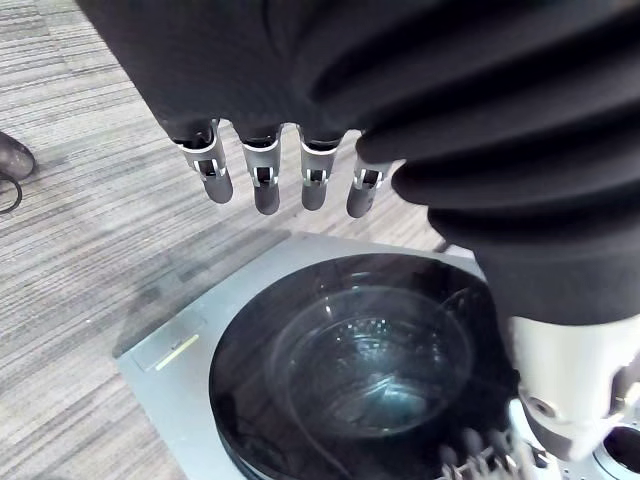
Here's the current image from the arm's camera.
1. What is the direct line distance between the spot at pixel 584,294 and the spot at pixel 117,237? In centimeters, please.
Close to 67.8 centimeters.
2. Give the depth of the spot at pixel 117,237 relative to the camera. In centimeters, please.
57.2 centimeters.
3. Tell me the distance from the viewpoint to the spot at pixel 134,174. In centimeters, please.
Roughly 57.1 centimeters from the viewpoint.
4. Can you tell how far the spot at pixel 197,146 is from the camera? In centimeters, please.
13.4 centimeters from the camera.
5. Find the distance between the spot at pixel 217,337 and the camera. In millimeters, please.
518 millimeters, roughly.
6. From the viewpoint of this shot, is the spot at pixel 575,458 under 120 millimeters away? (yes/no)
no
